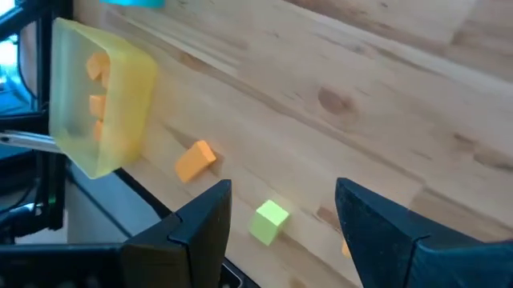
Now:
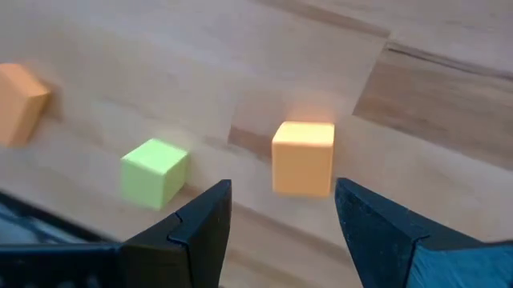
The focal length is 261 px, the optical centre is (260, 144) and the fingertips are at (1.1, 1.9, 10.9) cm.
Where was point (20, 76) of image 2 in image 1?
[206, 148]
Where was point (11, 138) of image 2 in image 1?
[188, 178]
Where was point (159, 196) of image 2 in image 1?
[271, 238]
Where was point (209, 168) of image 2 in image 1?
[300, 226]
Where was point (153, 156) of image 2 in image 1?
[271, 213]
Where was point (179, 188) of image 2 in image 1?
[278, 234]
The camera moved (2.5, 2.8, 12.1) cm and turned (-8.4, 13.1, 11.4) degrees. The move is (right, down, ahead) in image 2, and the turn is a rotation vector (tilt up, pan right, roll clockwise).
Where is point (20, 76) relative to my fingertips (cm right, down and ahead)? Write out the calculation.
In image 1: (206, 148)
Lens distortion: small
With the camera's turn undone = (206, 148) rotated by (8.4, -13.1, -11.4) degrees = (137, 126)
Disparity in x = 137 − 20 = 117 px
Pixels from centre = 137 − 260 = -123 px
Depth = (focal length × move right − pixels from centre × move ahead) ÷ disparity = (261 × 2.5 − (-123) × 12.1) ÷ 117 = (652.5 − (-1488.3)) ÷ 117 = 2140.8 ÷ 117 = 18.3 cm
Right of the camera ≈ -17.1 cm
Down from the camera ≈ -4.8 cm
From the fingertips = (right, down, depth) − fingertips = (-17.1, -4.8, 18.3) − (1.1, 1.9, 10.9) = (-18.2, -6.7, 7.4) cm
Would closing now pinch that exact spot? no
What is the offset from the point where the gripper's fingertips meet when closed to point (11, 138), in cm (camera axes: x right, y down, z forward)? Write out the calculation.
In image 1: (188, 178)
Lens distortion: small
With the camera's turn undone = (188, 178) rotated by (8.4, -13.1, -11.4) degrees = (125, 162)
Disparity in x = 125 − 11 = 114 px
Pixels from centre = 125 − 260 = -135 px
Depth = (focal length × move right − pixels from centre × move ahead) ÷ disparity = (261 × 2.5 − (-135) × 12.1) ÷ 114 = (652.5 − (-1633.5)) ÷ 114 = 2286 ÷ 114 = 20.1 cm
Right of the camera ≈ -19.5 cm
Down from the camera ≈ -0.5 cm
From the fingertips = (right, down, depth) − fingertips = (-19.5, -0.5, 20.1) − (1.1, 1.9, 10.9) = (-20.6, -2.4, 9.2) cm
Would closing now pinch that exact spot? no
